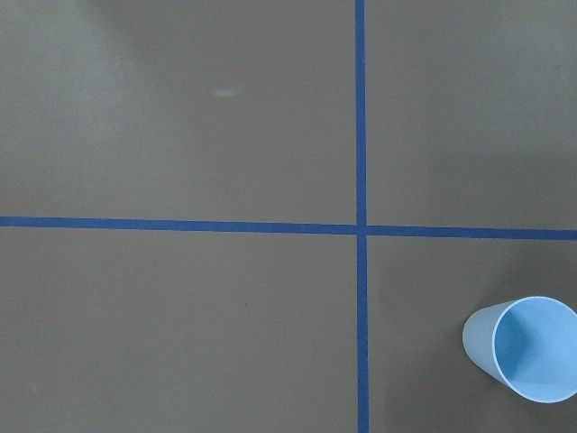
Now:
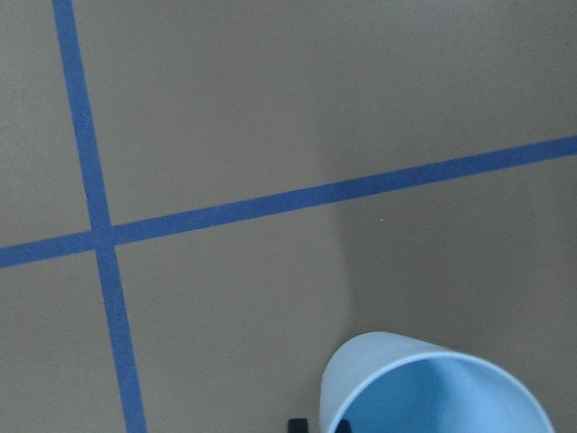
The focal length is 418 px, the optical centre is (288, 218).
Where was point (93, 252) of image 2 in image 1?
[355, 236]
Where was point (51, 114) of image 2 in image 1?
[346, 164]
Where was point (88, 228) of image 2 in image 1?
[355, 223]
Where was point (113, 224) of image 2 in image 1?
[368, 224]
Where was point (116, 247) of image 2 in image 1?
[368, 236]
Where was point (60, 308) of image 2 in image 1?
[333, 260]
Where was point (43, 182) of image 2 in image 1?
[336, 196]
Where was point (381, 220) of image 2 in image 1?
[506, 253]
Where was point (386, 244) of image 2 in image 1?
[506, 266]
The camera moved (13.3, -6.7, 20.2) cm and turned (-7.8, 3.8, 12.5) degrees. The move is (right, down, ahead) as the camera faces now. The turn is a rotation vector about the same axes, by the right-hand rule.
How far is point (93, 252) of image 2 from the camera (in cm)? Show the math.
In image 1: (355, 236)
Lens distortion: small
Corrected for the turn = (355, 236) rotated by (7.8, -3.8, -12.5) degrees = (323, 168)
Shift in x = 323 - 93 = 230 px
Pixels from centre = 323 - 288 = 35 px
Depth = (focal length × move right - pixels from centre × move ahead) / shift = (418 × 13.3 - 35 × 20.2) / 230 = (5559.4 - 707) / 230 = 4852.4 / 230 = 21.1 cm
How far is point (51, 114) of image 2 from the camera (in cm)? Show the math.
In image 1: (346, 164)
Lens distortion: small
Corrected for the turn = (346, 164) rotated by (7.8, -3.8, -12.5) degrees = (300, 97)
Shift in x = 300 - 51 = 249 px
Pixels from centre = 300 - 288 = 12 px
Depth = (focal length × move right - pixels from centre × move ahead) / shift = (418 × 13.3 - 12 × 20.2) / 249 = (5559.4 - 242.4) / 249 = 5317 / 249 = 21.4 cm
